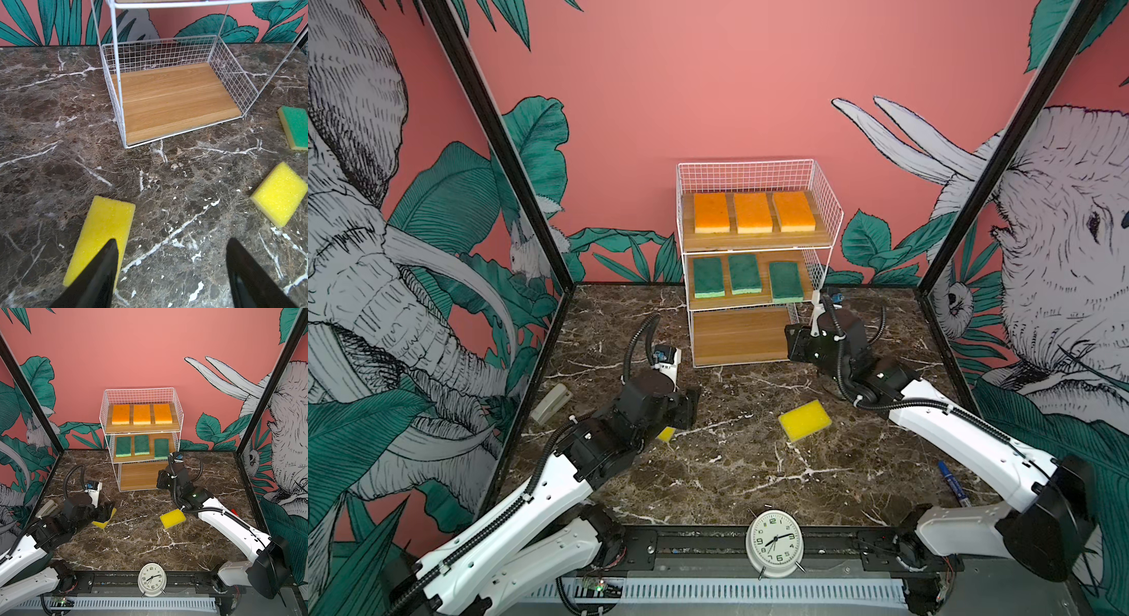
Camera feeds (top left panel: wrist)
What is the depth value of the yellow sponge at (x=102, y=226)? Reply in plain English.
I'd estimate 11.0 inches.

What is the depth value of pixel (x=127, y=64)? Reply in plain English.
I'd estimate 18.5 inches.

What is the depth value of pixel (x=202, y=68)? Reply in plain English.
I'd estimate 18.7 inches.

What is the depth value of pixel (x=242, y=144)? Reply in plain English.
I'd estimate 15.4 inches.

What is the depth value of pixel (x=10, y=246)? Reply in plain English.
I'd estimate 11.0 inches.

